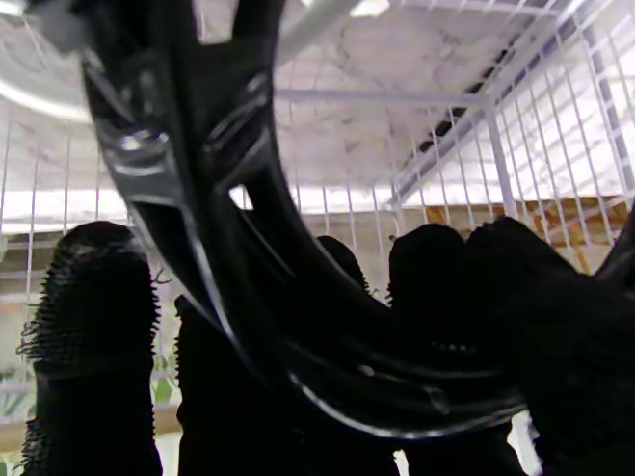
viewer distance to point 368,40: 11.0 in
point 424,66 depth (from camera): 12.0 in
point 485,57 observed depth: 11.8 in
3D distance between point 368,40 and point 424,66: 1.7 in
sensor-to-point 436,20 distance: 10.5 in
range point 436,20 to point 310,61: 2.8 in
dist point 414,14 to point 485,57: 2.4 in
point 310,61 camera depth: 11.6 in
